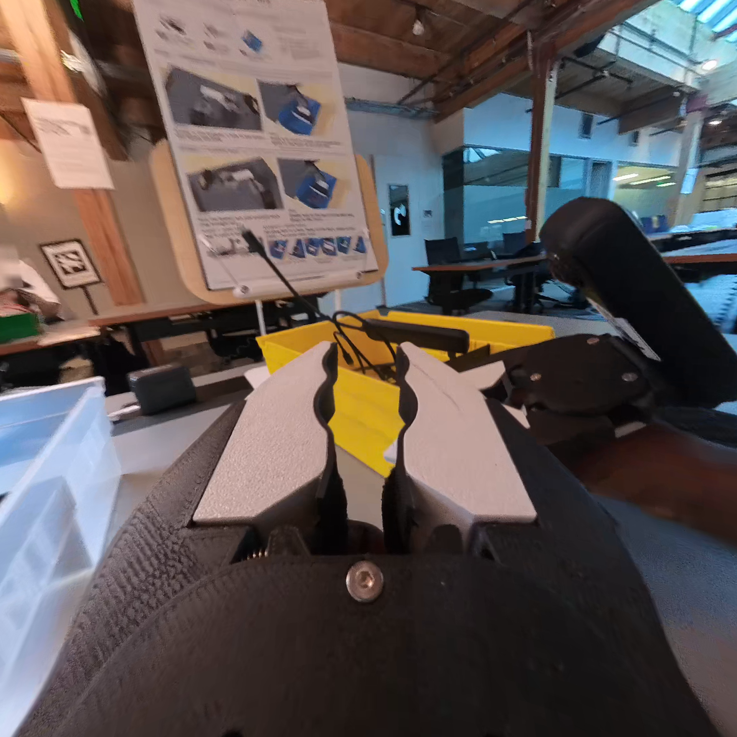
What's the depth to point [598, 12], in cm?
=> approx. 319.0 centimeters
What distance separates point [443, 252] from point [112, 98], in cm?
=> approx. 515.8 centimeters
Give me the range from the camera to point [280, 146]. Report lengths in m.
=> approx. 0.488 meters
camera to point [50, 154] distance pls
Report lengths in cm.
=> approx. 182.6 centimeters
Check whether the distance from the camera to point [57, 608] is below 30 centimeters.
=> yep
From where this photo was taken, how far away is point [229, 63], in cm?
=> approx. 45.8 centimeters
